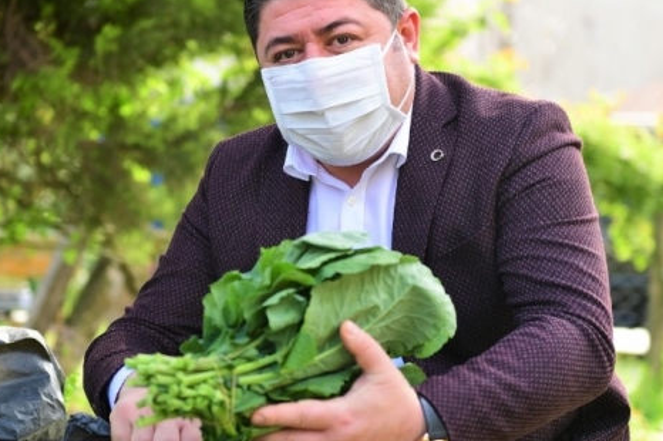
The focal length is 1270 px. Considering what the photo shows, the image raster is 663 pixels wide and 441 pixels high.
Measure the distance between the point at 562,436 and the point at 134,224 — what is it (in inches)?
117

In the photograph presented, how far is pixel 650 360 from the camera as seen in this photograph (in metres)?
8.23

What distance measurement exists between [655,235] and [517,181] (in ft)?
20.5

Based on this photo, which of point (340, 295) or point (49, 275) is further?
point (49, 275)

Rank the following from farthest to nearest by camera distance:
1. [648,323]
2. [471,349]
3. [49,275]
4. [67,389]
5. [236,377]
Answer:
[648,323] → [49,275] → [67,389] → [471,349] → [236,377]

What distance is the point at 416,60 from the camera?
2642mm

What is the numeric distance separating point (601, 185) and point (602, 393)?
6003mm

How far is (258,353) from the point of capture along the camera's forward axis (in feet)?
6.17

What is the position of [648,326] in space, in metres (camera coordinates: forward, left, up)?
(8.43, -2.07, -0.69)

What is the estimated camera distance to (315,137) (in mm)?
2517

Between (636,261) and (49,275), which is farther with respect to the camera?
(636,261)

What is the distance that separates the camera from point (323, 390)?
1852mm

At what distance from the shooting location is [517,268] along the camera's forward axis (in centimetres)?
227

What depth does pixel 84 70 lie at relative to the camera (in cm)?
440

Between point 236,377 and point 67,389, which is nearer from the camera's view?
point 236,377

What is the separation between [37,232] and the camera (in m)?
5.18

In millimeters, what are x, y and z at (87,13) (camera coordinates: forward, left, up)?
(4339, 839, 713)

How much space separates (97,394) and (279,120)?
652 millimetres

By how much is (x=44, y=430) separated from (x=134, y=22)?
6.55 ft

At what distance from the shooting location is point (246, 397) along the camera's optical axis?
5.98 feet

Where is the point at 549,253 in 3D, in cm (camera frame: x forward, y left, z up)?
(225, -38, -6)

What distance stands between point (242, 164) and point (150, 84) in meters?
2.31

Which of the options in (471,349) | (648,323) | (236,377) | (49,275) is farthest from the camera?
(648,323)
